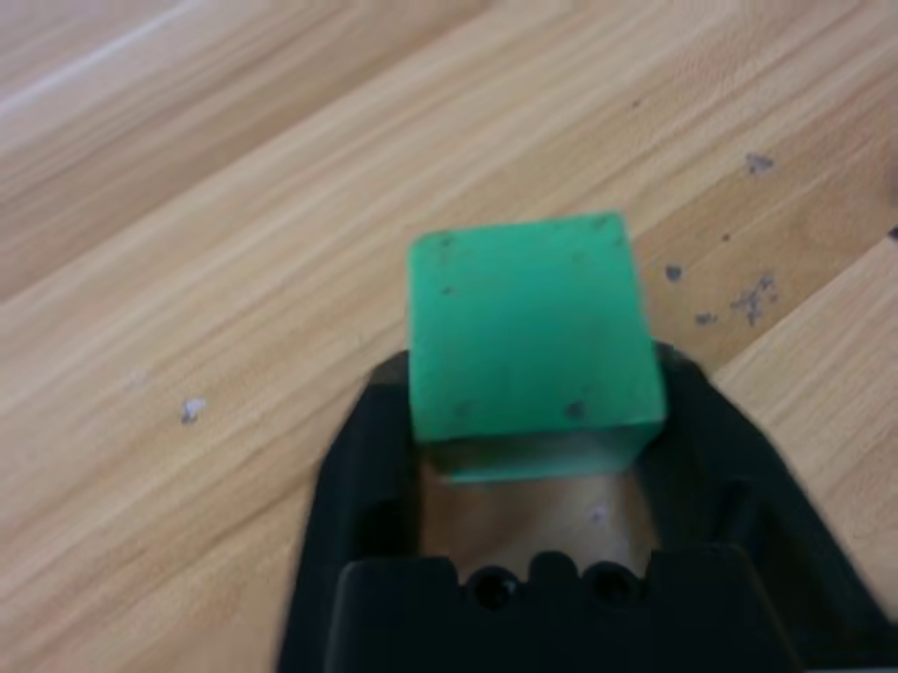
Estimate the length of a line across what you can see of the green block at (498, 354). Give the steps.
Actual size ≈ 3.9 cm
Endpoints: (409, 364), (651, 337)
Size in the image = √((651 − 409)² + (364 − 337)²) = 244 px
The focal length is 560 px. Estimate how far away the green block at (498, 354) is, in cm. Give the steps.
Depth = focal length × actual size / size in the image = 560 × 3.9 / 244 = 9.0 cm
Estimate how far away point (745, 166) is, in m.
0.147
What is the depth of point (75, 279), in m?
0.159
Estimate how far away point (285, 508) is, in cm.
12.4
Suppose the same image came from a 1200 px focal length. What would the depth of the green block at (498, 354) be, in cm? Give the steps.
Depth = focal length × actual size / size in the image = 1200 × 3.9 / 244 = 19.2 cm
